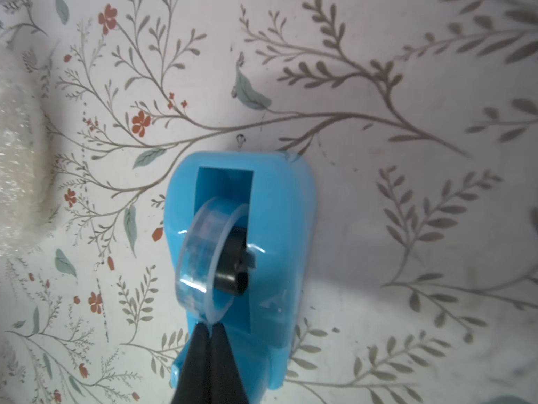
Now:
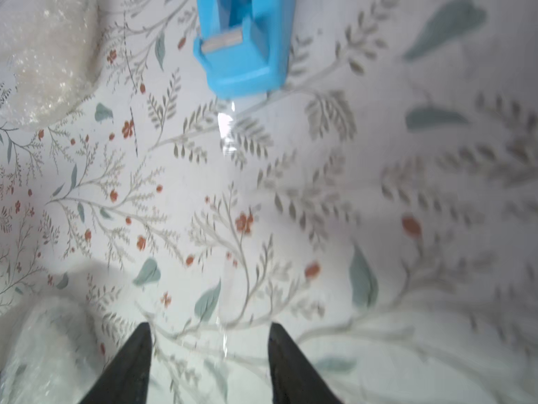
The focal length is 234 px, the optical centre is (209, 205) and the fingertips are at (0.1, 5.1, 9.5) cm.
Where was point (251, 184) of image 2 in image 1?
out of view
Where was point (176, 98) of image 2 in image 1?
[152, 301]
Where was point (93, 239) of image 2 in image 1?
out of view
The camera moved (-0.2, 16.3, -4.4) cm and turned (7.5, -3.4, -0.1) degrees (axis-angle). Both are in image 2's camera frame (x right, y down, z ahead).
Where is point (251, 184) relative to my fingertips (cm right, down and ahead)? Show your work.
Match in image 1: out of view, so can't triangulate
Depth ≈ 15.6 cm
Right of the camera = (x − centre x) × depth ÷ focal length = (251 − 209) × 15.6 ÷ 234 = 2.8 cm
Down from the camera = (y − centre y) × depth ÷ focal length = (184 − 205) × 15.6 ÷ 234 = -1.4 cm
From the fingertips = (right, down, depth) − fingertips = (2.8, -1.4, 15.6) − (0.1, 5.1, 9.5) = (2.7, -6.5, 6.1) cm
Between the fingers? no
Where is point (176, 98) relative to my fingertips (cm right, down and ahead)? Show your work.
Match in image 1: (152, 301)
Lens distortion: small
With the camera's turn undone = (152, 301) rotated by (-7.5, 3.4, 0.1) degrees = (163, 337)
Shift in y = 337 − 98 = 239 px
Pixels from centre = 337 − 205 = 132 px
Depth = (focal length × move down − pixels from centre × move ahead) ÷ shift = (234 × 16.3 − 132 × (-4.4)) ÷ 239 = (3814.2 − (-580.8)) ÷ 239 = 4395 ÷ 239 = 18.4 cm
Right of the camera ≈ -2.6 cm
Down from the camera ≈ -7.8 cm
From the fingertips = (right, down, depth) − fingertips = (-2.6, -7.8, 18.4) − (0.1, 5.1, 9.5) = (-2.7, -12.9, 8.9) cm
Between the fingers? no
